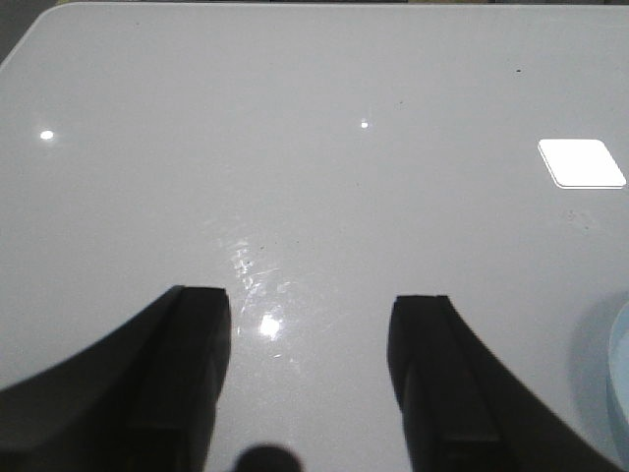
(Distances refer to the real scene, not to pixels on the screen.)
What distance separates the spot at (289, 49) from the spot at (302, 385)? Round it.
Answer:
45cm
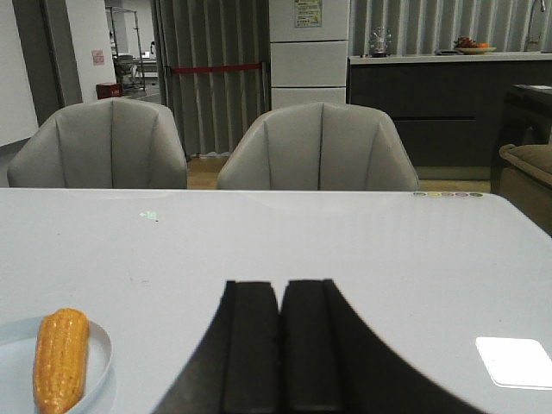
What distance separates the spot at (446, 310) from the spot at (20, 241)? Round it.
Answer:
66cm
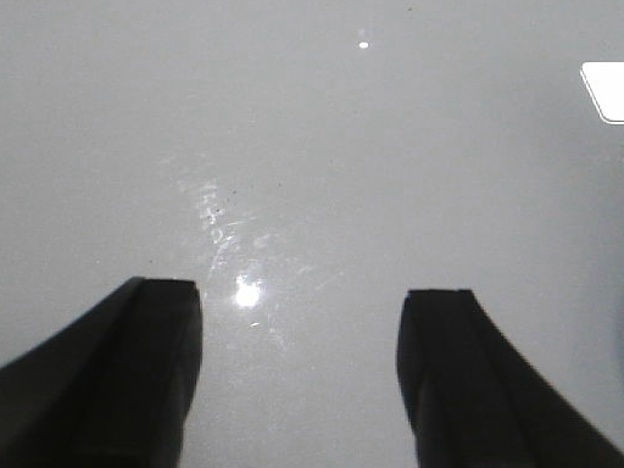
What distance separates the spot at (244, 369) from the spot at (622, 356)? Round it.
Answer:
20cm
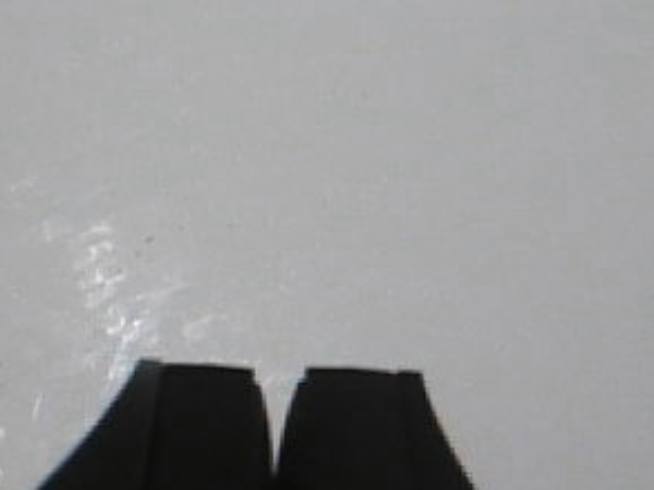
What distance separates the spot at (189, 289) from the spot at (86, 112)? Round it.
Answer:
10cm
